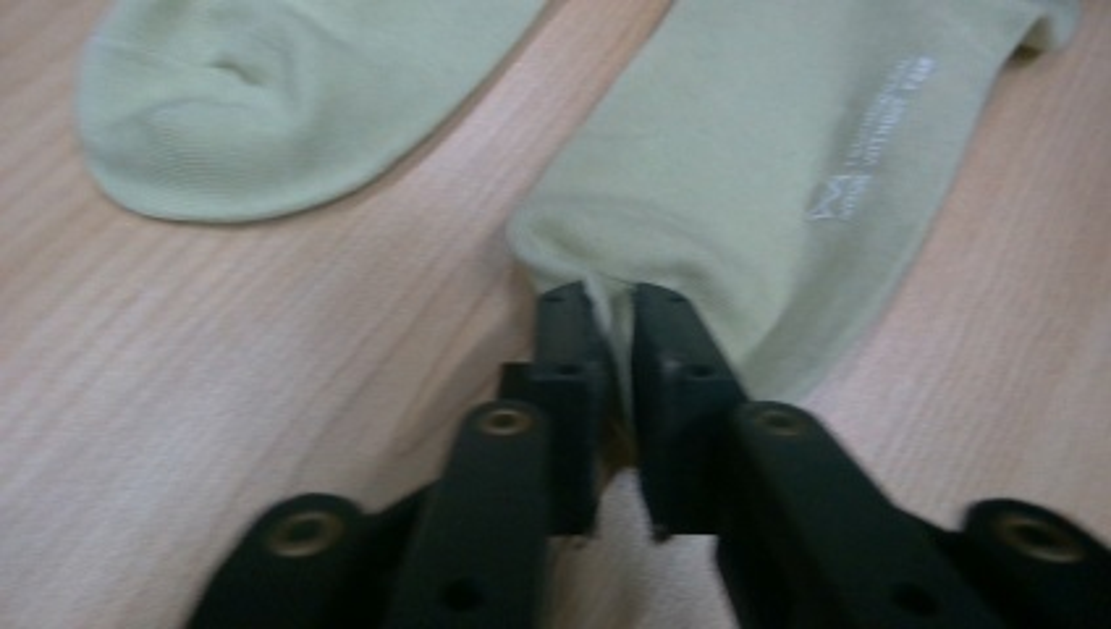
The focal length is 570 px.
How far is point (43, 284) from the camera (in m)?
0.106
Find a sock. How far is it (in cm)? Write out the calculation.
Pixel: (255, 100)
Opposite edges: (79, 111), (449, 111)
Size in the image = 449 − 79 = 370 px
Physical size ≈ 7.6 cm
Depth = focal length × physical size ÷ size in the image = 570 × 7.6 ÷ 370 = 11.7 cm
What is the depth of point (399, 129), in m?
0.124
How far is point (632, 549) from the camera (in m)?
0.102
